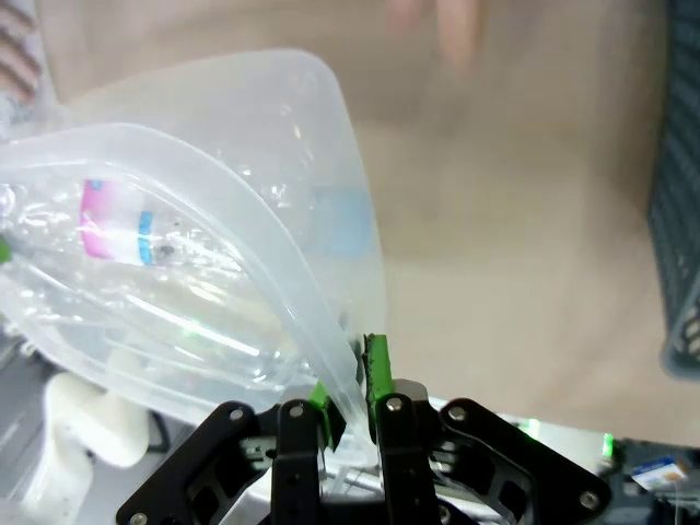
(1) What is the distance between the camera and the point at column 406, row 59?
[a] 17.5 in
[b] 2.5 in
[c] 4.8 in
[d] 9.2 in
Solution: [d]
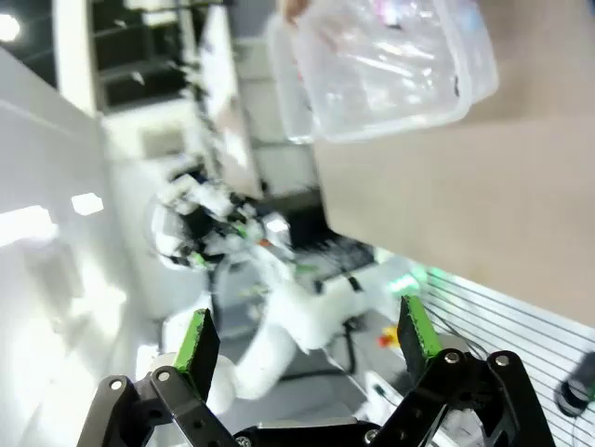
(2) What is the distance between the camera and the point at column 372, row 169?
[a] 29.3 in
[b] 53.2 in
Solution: [a]
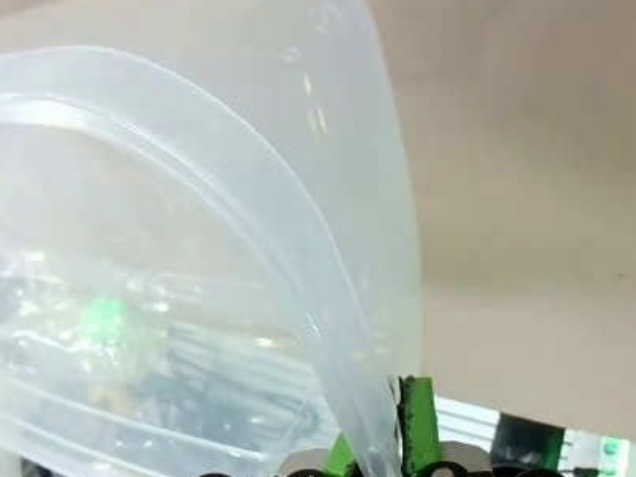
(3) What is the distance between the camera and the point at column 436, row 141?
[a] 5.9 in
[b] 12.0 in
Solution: [b]
